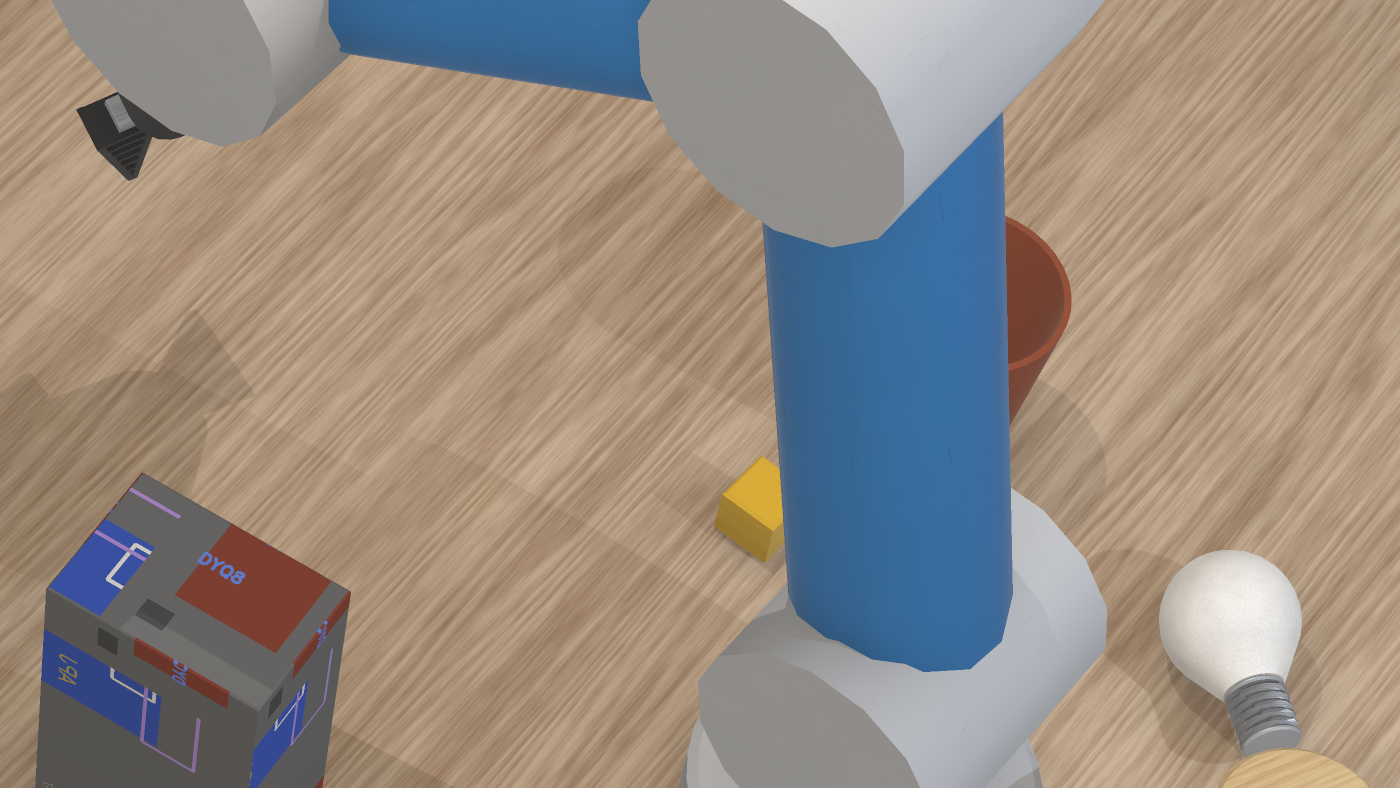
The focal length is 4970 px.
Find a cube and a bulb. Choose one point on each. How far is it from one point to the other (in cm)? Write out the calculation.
Cube: pixel (754, 510), depth ~ 203.9 cm
Bulb: pixel (1237, 641), depth ~ 200.8 cm
Difference across the image ~ 20.2 cm
Depth difference = 203.9 - 200.8 = 3.1 cm
Straight-line distance = sqrt(difference across the image**2 + depth difference**2) = sqrt(20.2**2 + 3.1**2) = 20.4 cm
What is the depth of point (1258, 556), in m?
2.03
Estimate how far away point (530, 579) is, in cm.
203.7
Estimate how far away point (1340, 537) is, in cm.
210.5
